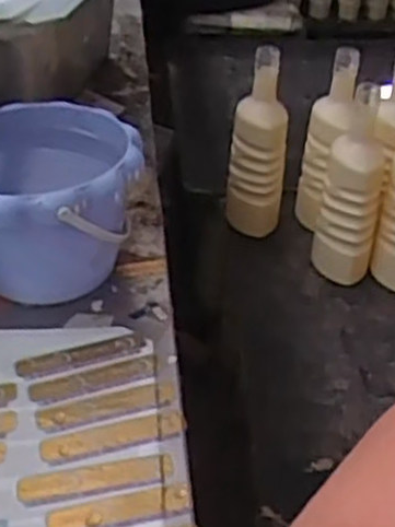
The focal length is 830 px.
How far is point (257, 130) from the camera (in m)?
1.12
